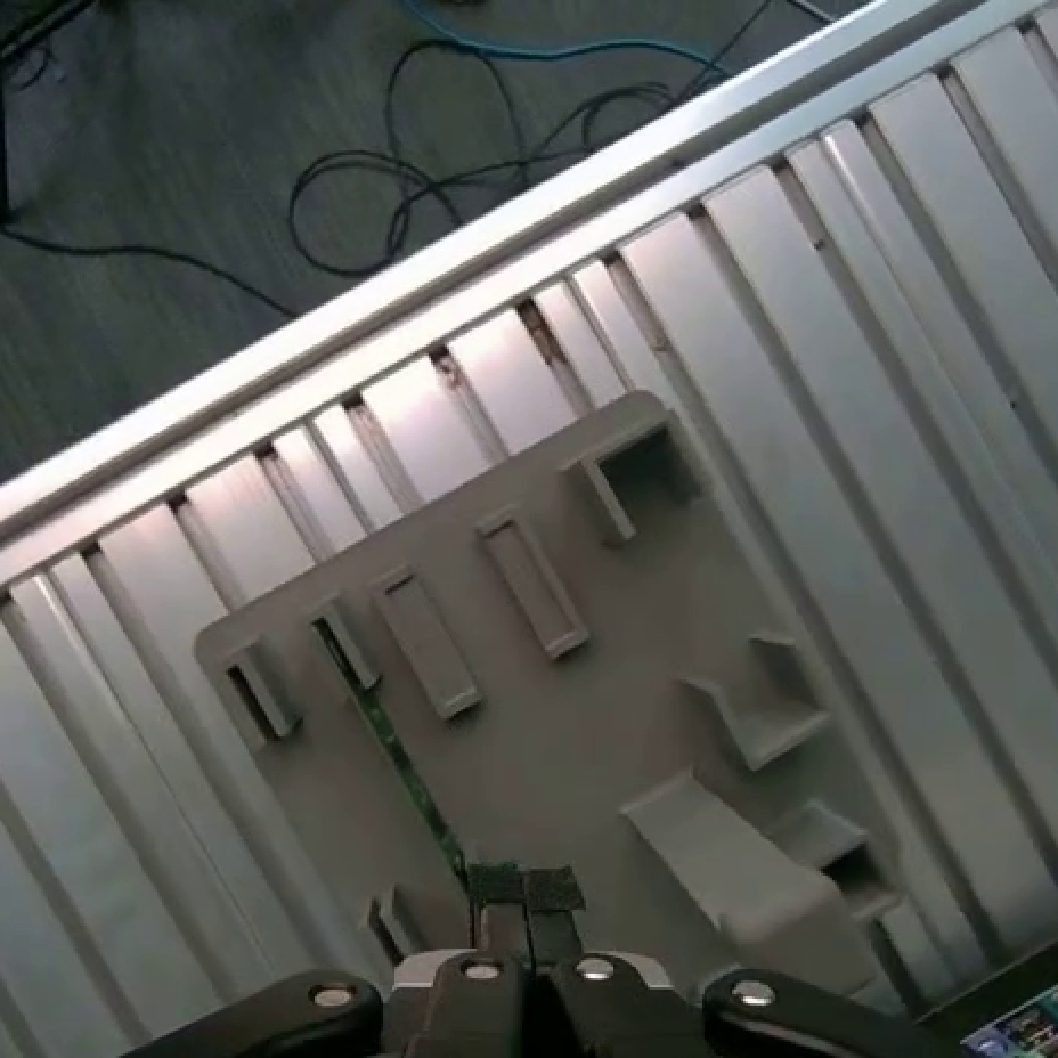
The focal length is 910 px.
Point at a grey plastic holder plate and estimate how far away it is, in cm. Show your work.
Pixel: (575, 662)
Edges: (421, 511), (682, 984)
Apparent size = sqrt((682 - 421)^2 + (984 - 511)^2) = 540 px
Actual size ≈ 21.4 cm
Depth = focal length * actual size / apparent size = 910 * 21.4 / 540 = 36.1 cm
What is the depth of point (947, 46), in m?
0.365
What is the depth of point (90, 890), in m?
0.355
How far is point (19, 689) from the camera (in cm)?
35.6
